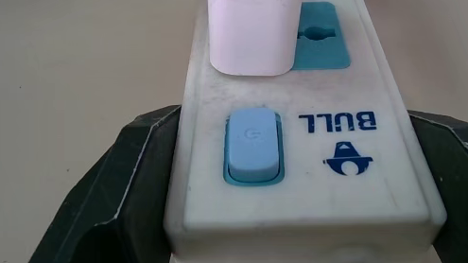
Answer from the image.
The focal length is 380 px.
Imagine wiping the image blank with a sideways stroke beginning at the right border. Does the power strip located at column 354, row 203 vanish ahead of the centre point? Yes
If a vertical crop line were drawn between the power strip located at column 354, row 203 and the blue switch located at column 252, row 144, which side, left or right, should you keep to retain the blue switch located at column 252, row 144? Left
